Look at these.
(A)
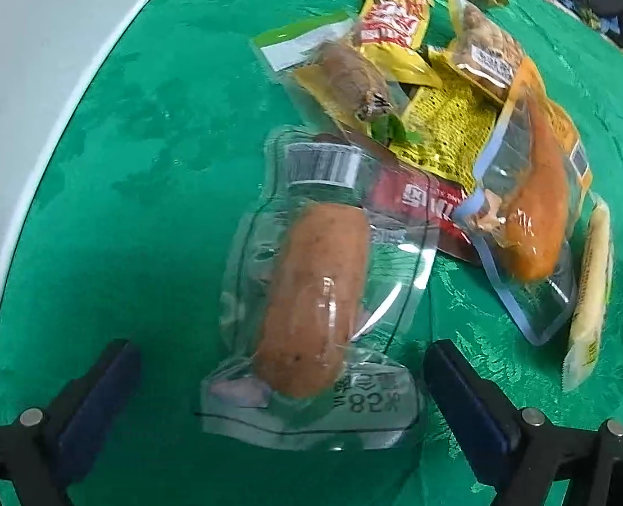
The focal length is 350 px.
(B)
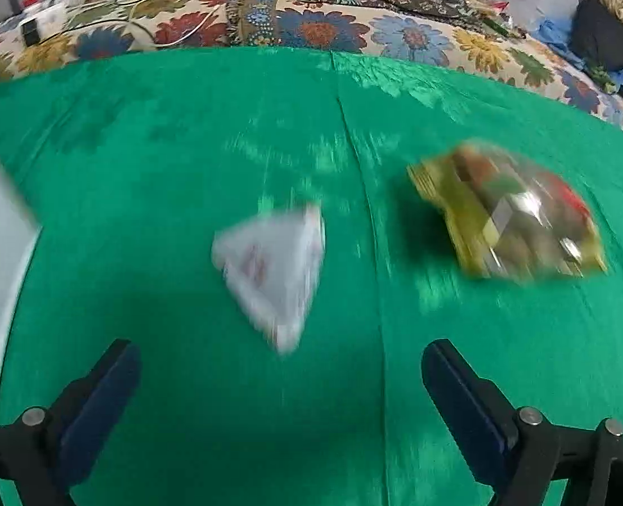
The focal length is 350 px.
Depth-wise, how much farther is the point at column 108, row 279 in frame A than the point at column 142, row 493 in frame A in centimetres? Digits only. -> 2.8
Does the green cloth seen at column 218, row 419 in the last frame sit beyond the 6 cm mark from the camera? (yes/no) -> yes
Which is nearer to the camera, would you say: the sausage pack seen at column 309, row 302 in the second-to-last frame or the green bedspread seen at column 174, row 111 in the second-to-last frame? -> sausage pack
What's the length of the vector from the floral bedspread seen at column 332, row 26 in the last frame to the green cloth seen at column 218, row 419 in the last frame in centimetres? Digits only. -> 60.5
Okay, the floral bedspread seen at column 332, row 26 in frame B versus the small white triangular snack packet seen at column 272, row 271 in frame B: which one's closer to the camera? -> small white triangular snack packet
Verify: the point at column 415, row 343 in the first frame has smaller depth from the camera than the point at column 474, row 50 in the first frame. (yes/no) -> yes
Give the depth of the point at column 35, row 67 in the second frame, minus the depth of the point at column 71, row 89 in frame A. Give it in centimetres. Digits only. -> 29.0
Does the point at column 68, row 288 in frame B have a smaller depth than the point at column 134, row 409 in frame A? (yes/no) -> no
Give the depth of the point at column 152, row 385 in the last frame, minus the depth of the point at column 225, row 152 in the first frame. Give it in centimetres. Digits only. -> -2.0
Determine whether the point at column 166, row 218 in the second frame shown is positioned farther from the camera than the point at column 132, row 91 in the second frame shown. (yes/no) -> no
